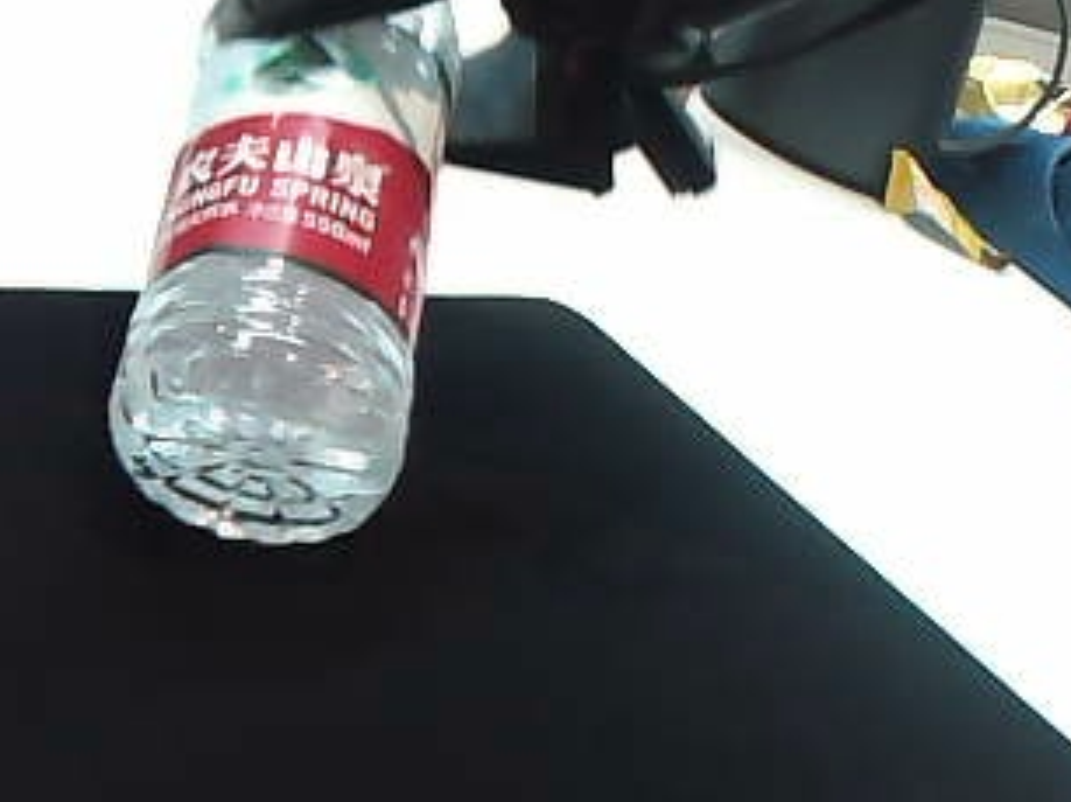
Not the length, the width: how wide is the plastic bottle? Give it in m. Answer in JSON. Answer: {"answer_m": 0.059}
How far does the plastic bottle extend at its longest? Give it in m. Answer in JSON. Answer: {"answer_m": 0.124}
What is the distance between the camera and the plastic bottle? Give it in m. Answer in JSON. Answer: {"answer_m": 0.343}
